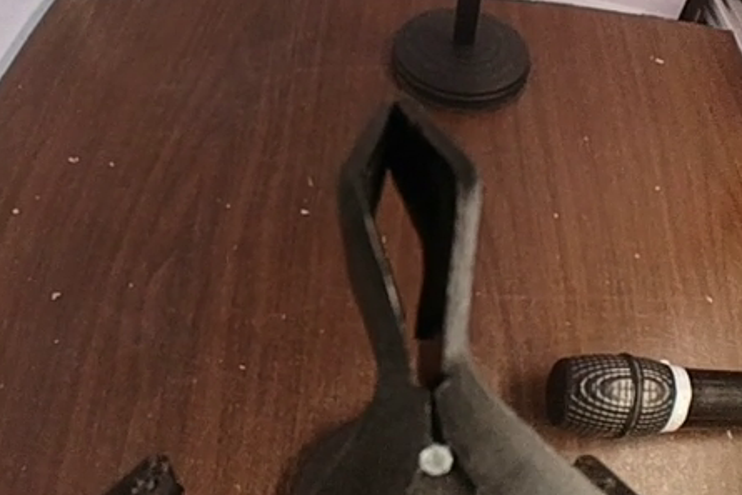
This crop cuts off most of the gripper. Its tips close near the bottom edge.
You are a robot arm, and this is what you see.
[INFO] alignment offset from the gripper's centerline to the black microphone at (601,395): 11 cm right; 10 cm down
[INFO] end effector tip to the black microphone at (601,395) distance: 19 cm
